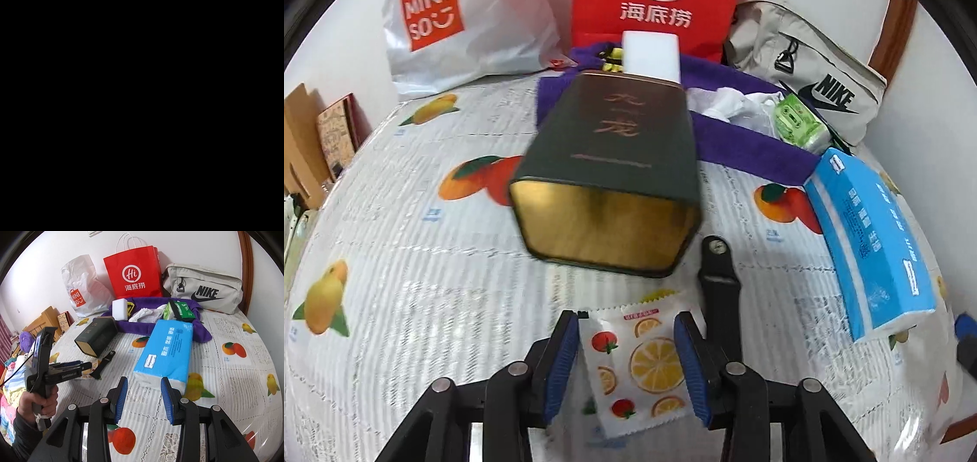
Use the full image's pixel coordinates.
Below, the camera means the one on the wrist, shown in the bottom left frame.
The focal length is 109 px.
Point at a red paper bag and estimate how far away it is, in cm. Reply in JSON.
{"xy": [135, 272], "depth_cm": 37.5}
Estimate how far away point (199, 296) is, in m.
0.345
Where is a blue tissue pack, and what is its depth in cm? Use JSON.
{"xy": [168, 352], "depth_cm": 18.3}
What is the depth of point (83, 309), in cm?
47.0
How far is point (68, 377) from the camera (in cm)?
16.5
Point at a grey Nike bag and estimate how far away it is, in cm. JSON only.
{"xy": [204, 288], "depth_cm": 31.7}
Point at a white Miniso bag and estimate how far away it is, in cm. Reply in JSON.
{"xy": [83, 288], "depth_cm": 37.4}
